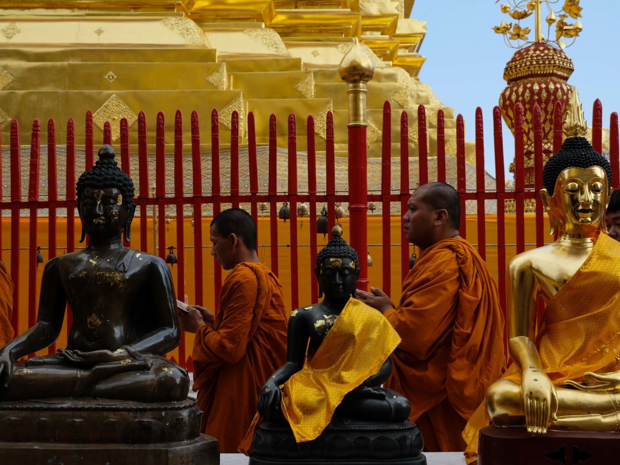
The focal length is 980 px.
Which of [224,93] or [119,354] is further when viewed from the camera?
[224,93]

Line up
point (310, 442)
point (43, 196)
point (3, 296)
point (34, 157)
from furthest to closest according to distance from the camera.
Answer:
1. point (43, 196)
2. point (34, 157)
3. point (3, 296)
4. point (310, 442)

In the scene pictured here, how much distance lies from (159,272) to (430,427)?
1.85m

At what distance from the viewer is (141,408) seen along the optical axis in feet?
12.6

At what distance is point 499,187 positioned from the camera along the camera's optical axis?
22.2ft

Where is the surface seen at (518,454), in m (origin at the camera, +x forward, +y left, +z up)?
(3.84, -0.82, -0.87)

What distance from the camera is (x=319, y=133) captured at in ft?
33.8

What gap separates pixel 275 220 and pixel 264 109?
11.8 ft

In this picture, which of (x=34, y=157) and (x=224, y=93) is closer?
(x=34, y=157)

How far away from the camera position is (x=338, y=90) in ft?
37.0

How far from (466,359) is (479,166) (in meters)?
2.02

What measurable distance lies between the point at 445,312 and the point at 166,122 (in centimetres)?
509

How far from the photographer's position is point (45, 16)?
37.5 feet

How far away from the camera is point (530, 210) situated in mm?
10651

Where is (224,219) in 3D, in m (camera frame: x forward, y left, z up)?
(5.68, 0.49, 0.08)

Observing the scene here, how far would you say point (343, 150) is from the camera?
1051cm

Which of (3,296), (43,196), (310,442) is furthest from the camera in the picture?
(43,196)

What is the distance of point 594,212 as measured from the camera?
441 centimetres

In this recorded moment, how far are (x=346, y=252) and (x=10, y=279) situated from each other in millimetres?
3099

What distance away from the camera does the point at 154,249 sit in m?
7.35

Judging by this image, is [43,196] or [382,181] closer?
[382,181]

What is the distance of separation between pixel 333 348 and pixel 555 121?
3.33 metres

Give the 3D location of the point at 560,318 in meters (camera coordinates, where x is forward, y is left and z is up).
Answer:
(4.38, -1.12, -0.38)
